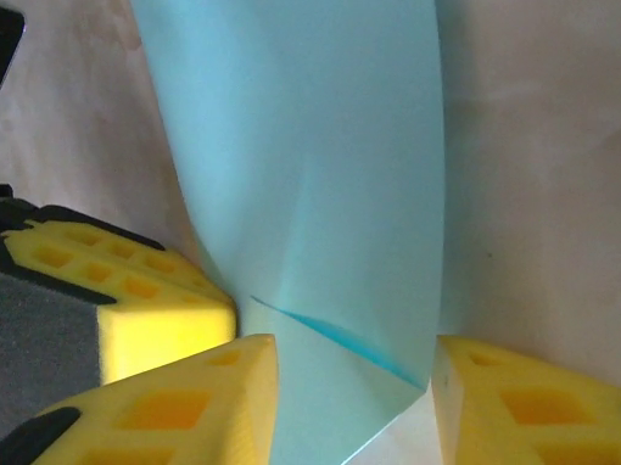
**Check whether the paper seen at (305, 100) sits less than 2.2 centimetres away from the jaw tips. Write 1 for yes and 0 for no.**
0

